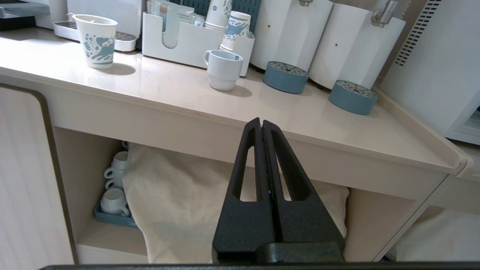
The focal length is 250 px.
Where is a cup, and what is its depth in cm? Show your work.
Location: (224, 62)
Endpoints: (207, 68), (240, 73)
Size in the image = √((240 − 207)² + (73 − 68)²) = 33 px
Real size ≈ 7.2 cm
Distance from the camera = focal length × real size / size in the image = 250 × 7.2 / 33 = 54.5 cm
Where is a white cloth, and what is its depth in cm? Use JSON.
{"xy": [175, 182], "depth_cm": 72.5}
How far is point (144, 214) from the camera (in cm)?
70.3
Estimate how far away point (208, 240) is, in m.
0.75
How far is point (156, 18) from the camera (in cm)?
58.8
